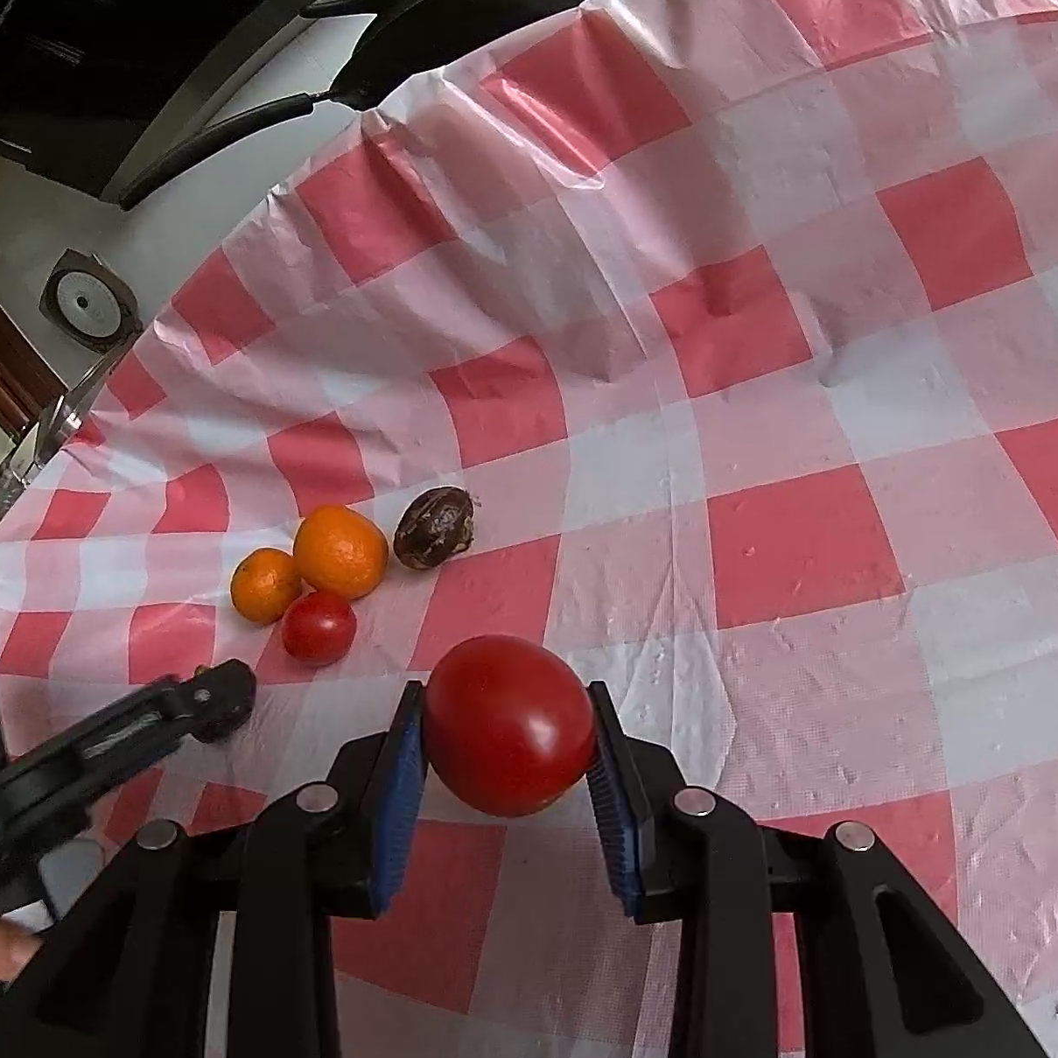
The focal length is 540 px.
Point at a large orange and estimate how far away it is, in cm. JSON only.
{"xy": [338, 548], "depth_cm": 22.4}
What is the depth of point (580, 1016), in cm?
9.0
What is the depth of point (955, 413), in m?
0.135
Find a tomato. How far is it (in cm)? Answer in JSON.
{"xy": [508, 718], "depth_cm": 9.4}
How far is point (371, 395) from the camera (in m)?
0.258
